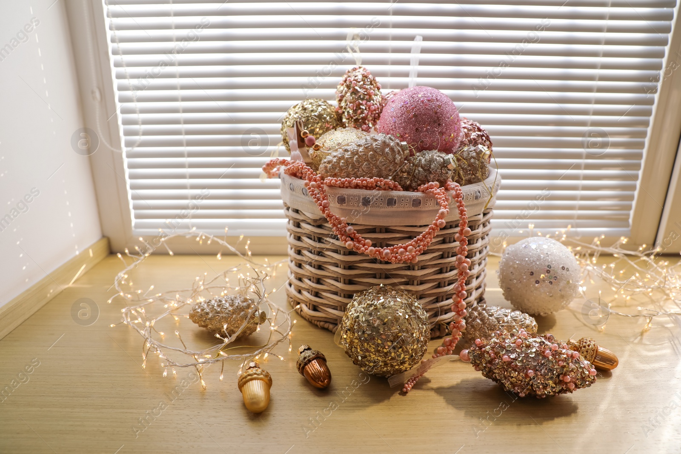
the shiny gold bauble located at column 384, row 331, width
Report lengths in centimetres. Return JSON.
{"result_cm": 7}
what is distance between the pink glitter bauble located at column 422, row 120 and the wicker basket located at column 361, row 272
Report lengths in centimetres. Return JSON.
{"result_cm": 15}
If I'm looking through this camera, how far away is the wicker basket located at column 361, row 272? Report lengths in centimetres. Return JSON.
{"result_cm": 54}
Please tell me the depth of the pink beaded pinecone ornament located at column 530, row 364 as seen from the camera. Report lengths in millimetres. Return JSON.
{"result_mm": 469}
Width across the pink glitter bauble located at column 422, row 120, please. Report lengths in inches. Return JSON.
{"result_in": 3}
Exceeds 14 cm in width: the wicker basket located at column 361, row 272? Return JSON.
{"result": true}
